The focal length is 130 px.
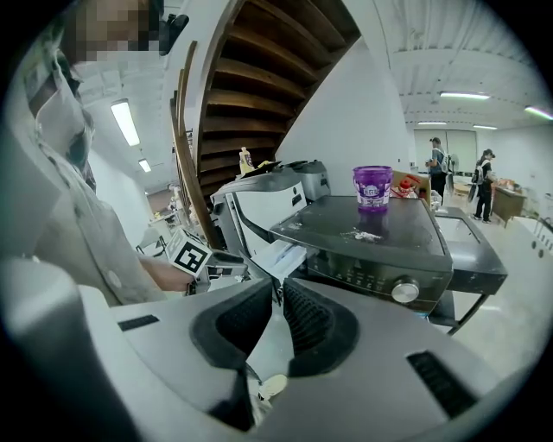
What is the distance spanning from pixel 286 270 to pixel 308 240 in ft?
0.393

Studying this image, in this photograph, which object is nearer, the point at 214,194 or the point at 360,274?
the point at 360,274

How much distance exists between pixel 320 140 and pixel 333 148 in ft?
0.679

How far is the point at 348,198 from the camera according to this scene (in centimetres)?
72.8

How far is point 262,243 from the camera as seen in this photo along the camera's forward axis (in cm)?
87.0

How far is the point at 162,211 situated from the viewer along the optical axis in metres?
3.231

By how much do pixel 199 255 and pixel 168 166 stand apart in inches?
174.92

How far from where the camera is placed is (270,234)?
0.561 meters

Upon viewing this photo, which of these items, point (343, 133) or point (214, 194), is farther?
point (343, 133)

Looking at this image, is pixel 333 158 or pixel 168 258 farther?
pixel 333 158

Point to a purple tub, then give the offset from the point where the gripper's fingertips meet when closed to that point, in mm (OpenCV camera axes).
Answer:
(373, 186), offset (400, -173, 342)

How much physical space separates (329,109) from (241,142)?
1.252 meters

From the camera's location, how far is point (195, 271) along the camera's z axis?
23.0 centimetres

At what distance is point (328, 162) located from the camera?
1.600 metres

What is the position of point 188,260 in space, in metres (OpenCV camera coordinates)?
(-0.175, 0.087, 0.223)

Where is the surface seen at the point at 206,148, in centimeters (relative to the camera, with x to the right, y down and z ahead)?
(-81.8, -79.6, 132.3)

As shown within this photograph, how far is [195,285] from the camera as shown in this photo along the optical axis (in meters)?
0.249

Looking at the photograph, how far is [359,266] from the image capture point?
11.29 inches

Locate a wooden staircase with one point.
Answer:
[251, 78]
